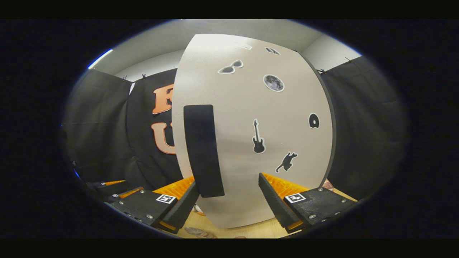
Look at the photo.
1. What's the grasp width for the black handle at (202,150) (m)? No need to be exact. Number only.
0.03
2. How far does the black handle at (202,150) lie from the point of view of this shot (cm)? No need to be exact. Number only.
12
